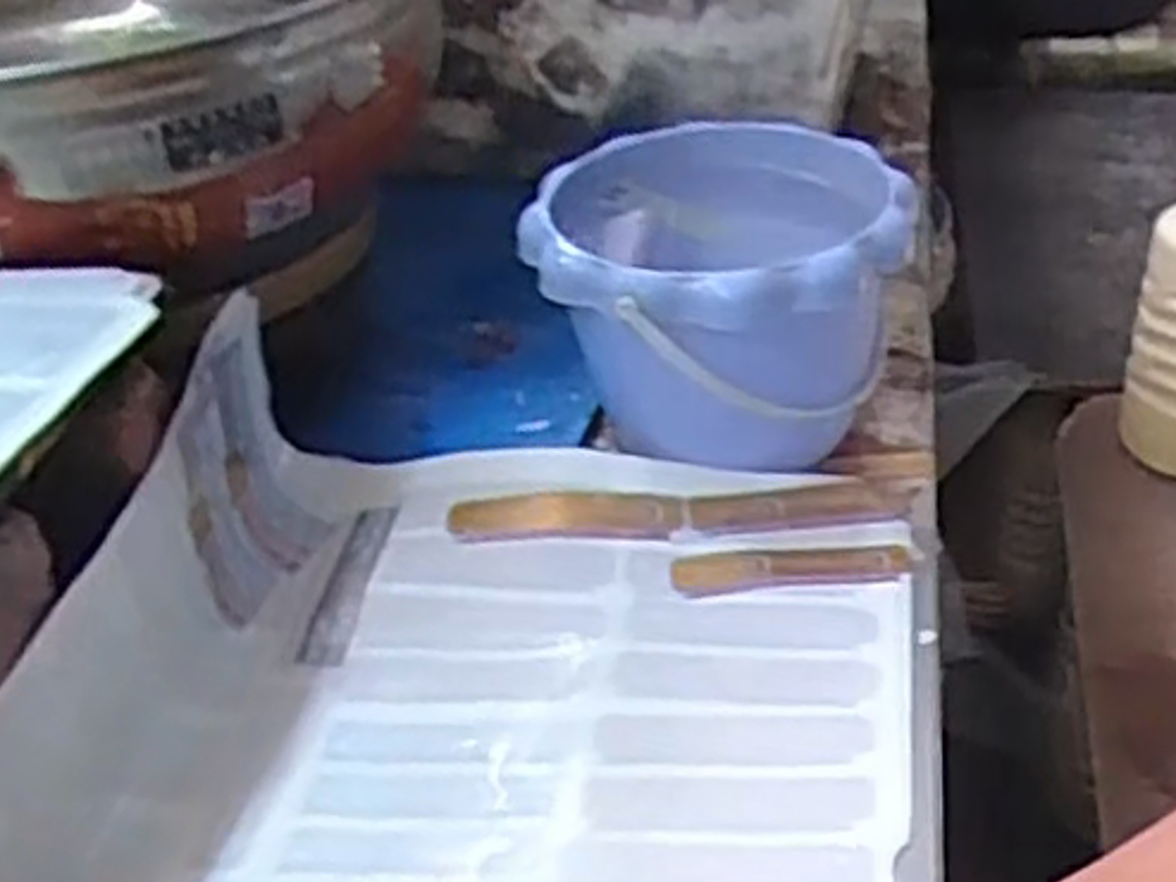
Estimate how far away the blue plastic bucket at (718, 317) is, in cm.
63.8
